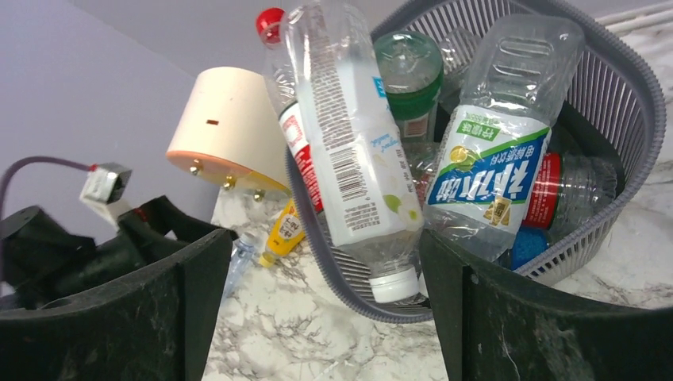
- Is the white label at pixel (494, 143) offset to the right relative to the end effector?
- Yep.
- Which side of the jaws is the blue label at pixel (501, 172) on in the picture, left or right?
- Right.
